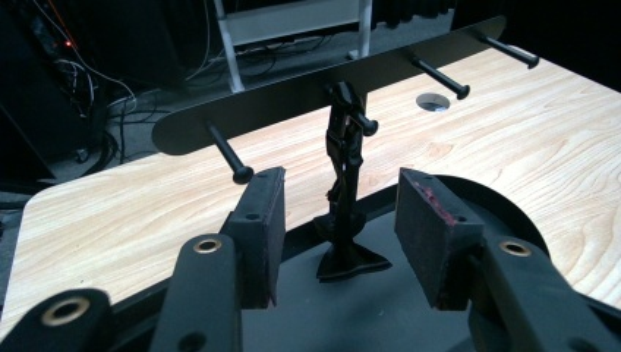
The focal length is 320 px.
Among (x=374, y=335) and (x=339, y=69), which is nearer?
(x=339, y=69)

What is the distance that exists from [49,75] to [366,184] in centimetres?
129.4

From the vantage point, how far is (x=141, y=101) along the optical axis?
1665mm

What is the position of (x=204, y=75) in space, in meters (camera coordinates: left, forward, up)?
(0.609, 1.813, 0.576)

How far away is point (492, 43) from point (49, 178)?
149.1 cm

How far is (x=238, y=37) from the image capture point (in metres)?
1.489

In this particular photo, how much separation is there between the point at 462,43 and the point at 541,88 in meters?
0.375

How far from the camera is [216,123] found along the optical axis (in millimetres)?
152

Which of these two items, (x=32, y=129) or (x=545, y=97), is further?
(x=32, y=129)

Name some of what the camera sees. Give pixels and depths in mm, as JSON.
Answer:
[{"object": "long black bar", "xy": [330, 81], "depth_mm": 172}]

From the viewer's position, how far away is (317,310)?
272 mm

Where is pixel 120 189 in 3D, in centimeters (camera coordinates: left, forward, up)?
(22.9, 38.2, -1.6)

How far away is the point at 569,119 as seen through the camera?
0.433 meters

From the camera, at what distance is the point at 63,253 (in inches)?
12.81

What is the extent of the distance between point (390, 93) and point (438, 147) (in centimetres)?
13.4

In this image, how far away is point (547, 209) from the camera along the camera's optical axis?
335 mm

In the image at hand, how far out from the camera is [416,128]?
436 mm

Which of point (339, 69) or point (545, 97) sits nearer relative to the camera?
point (339, 69)
